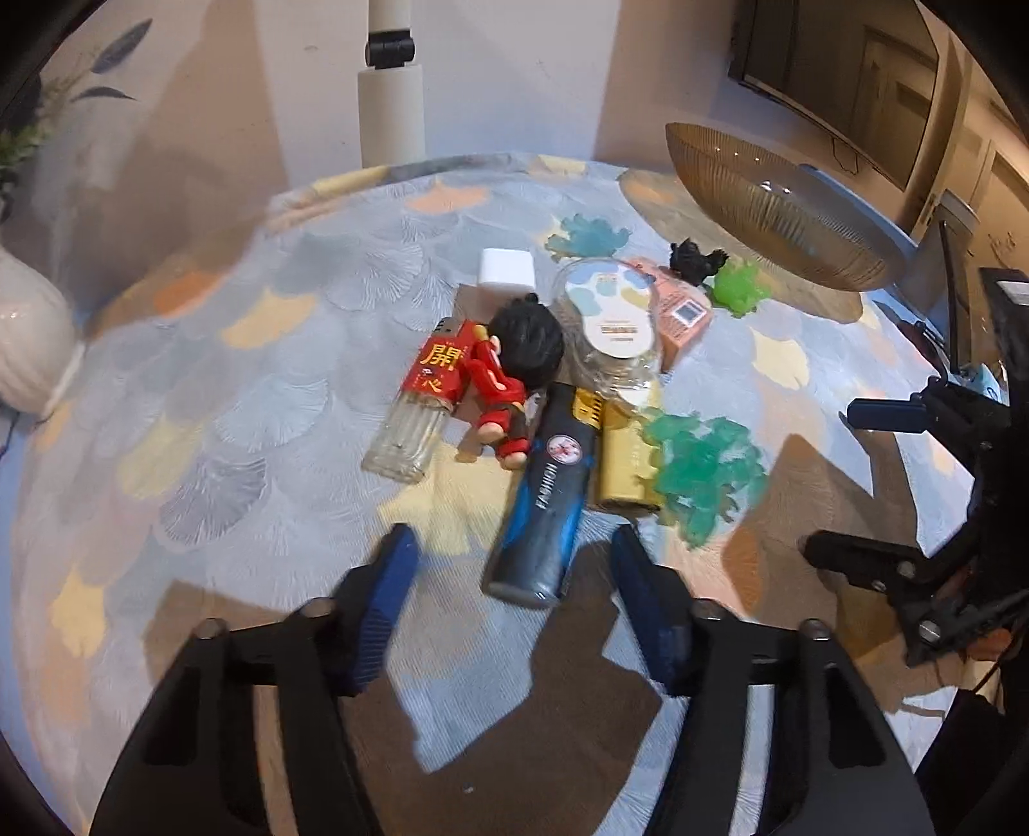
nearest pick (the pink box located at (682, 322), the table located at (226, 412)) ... table
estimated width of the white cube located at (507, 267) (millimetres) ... 24
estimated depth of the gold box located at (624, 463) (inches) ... 5.1
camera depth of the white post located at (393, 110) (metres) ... 0.189
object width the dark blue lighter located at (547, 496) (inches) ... 0.9
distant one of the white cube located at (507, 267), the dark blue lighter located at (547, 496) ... white cube
